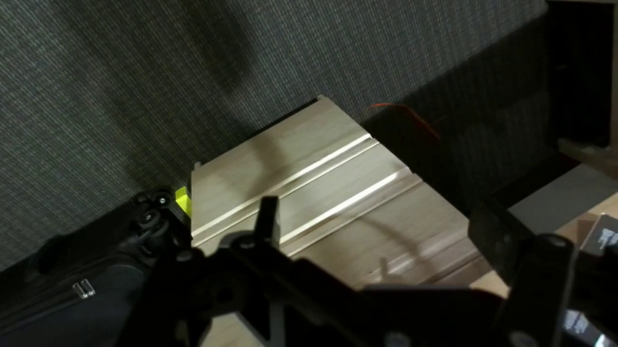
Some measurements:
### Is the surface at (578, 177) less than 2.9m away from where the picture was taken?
yep

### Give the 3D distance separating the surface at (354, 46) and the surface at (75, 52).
0.651m

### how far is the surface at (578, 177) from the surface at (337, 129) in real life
1.096m

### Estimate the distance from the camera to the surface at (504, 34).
1.053m

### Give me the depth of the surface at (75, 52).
0.767m

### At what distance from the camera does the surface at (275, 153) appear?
0.778m

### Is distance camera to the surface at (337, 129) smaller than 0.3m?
nope

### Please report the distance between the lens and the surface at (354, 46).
0.937m

